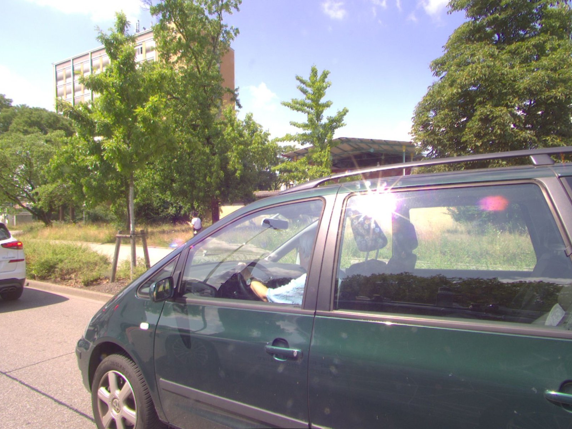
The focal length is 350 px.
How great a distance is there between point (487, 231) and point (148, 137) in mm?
6998

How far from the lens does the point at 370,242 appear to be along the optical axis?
1.73m

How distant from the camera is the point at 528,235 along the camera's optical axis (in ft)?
4.57

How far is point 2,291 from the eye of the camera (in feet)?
20.9

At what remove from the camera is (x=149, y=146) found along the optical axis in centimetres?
768

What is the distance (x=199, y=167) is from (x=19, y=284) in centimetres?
1323

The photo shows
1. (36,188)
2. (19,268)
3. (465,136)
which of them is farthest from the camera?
(36,188)

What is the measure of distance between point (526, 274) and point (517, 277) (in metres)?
0.06

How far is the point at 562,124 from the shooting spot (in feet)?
39.5

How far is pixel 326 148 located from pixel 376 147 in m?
31.9

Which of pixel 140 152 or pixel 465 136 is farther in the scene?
pixel 465 136

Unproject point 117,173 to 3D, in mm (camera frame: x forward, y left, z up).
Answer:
(7646, 3670, 863)

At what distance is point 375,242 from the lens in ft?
5.27

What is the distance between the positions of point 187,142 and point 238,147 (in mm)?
8682

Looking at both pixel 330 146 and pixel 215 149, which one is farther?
pixel 215 149

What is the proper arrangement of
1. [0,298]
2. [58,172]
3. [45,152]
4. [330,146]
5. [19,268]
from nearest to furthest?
[19,268], [0,298], [330,146], [58,172], [45,152]

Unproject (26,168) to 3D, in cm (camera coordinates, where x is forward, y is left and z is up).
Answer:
(2712, 2007, 341)

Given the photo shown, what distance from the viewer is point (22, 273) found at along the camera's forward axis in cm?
658

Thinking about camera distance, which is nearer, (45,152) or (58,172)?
(58,172)

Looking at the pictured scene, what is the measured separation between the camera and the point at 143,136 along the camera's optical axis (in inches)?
284

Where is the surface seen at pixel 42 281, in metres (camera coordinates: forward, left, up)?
(8.66, 6.05, -1.59)

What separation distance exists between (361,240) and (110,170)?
286 inches

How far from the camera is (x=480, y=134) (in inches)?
541
